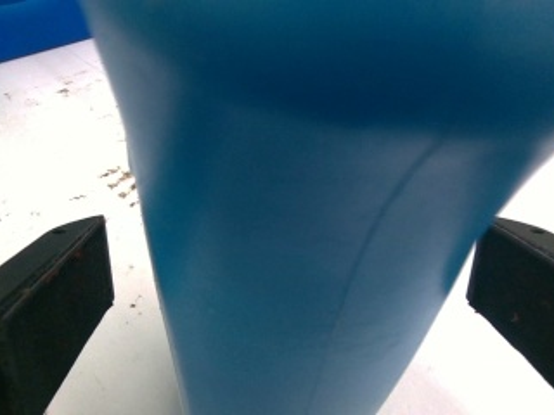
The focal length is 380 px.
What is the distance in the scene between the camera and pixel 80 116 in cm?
27.5

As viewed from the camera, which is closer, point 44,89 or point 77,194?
point 77,194

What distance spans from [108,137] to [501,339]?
26.5cm

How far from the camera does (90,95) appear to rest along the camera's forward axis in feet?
0.975

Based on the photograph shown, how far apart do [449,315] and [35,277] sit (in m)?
0.185

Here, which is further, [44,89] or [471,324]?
[44,89]

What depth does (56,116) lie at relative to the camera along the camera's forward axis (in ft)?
0.892

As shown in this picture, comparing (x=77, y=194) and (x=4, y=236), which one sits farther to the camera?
(x=77, y=194)

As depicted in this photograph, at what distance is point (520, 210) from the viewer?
254mm

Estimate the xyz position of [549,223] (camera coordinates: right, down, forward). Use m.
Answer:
(0.172, 0.010, 0.247)

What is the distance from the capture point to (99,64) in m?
0.336

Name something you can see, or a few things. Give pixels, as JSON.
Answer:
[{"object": "bottle", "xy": [321, 215]}]

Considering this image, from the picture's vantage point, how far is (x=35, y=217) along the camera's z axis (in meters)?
0.204

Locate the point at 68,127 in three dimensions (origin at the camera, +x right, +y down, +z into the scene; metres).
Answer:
(-0.152, -0.059, 0.264)

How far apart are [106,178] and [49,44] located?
20.8cm

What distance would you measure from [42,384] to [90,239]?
1.16 inches

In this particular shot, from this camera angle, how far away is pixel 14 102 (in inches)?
11.00

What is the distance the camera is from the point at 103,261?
8.6cm
